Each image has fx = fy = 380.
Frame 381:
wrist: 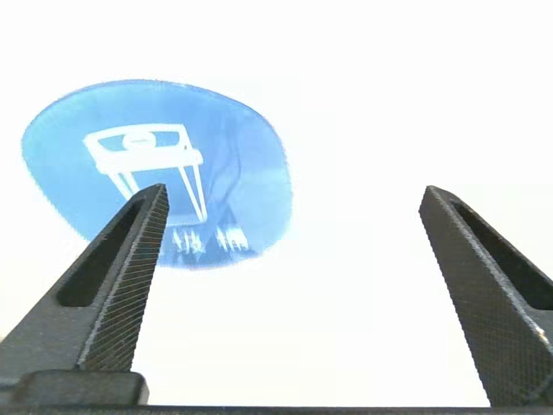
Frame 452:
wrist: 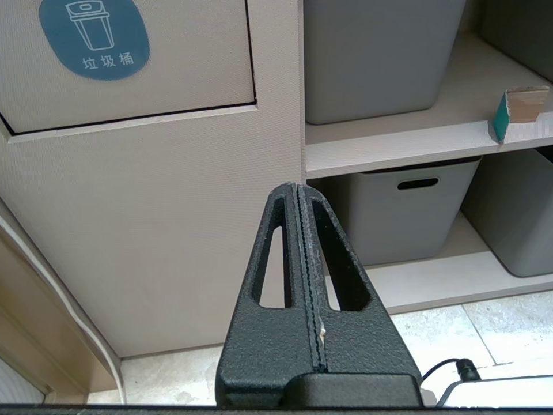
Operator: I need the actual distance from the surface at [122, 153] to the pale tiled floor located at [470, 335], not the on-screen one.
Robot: Approx. 30.6 inches.
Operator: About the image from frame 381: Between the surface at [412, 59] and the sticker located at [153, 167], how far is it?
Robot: Approx. 3.9 inches.
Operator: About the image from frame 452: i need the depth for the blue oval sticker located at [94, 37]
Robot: Approx. 14.8 inches.
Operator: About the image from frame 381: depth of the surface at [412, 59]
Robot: Approx. 4.6 inches.
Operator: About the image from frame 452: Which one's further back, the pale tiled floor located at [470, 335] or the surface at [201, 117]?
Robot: The pale tiled floor located at [470, 335].
